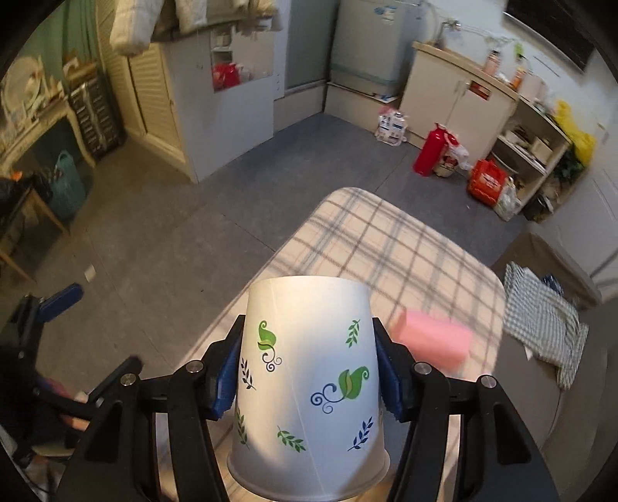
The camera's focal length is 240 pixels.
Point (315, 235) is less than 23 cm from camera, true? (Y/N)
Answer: N.
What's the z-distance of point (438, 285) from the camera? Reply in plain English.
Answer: From the viewpoint of this photo, point (438, 285) is 34.1 cm away.
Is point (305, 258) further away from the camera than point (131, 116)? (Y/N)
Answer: N.
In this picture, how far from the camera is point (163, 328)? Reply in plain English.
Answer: Point (163, 328) lies at roughly 74.0 cm from the camera.
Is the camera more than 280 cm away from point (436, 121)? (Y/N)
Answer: N.
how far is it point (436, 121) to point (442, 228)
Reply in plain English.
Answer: The segment joining point (436, 121) and point (442, 228) has a length of 82.1 cm.
